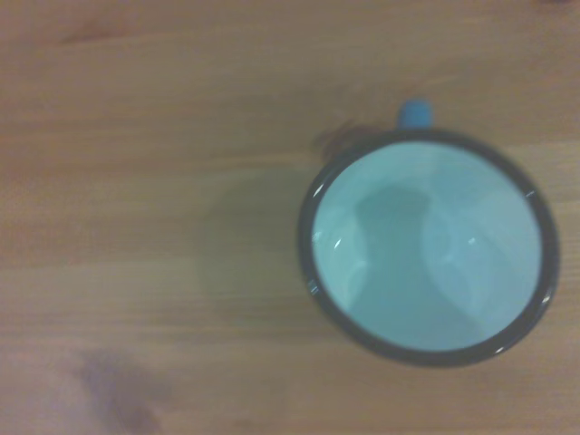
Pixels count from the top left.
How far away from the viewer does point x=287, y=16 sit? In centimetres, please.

around 31.6 cm

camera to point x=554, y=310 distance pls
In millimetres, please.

around 264 mm

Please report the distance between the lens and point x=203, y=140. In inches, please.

around 12.1 in

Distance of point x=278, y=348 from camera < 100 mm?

no

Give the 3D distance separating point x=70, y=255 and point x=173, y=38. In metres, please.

around 0.135 m

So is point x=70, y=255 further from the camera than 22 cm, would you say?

yes

